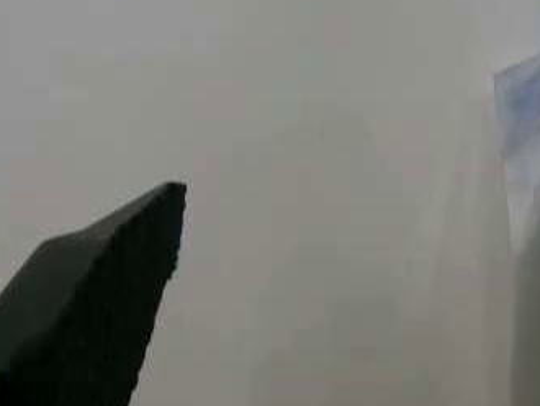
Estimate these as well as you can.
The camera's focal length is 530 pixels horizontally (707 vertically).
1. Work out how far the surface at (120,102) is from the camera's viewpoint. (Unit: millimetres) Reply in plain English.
Along the camera's viewing axis, the surface at (120,102) is 413 millimeters out.
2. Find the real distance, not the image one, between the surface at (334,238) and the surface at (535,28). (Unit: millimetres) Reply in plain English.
In the real scene, the surface at (334,238) and the surface at (535,28) are separated by 198 millimeters, point to point.
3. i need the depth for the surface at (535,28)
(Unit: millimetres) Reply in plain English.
Looking through the camera, the surface at (535,28) is about 384 millimeters away.
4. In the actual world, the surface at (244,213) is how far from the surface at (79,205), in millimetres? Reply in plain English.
In the real scene, the surface at (244,213) and the surface at (79,205) are separated by 124 millimeters, point to point.
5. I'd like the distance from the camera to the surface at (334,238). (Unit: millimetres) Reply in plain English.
The camera depth at the surface at (334,238) is 415 millimeters.
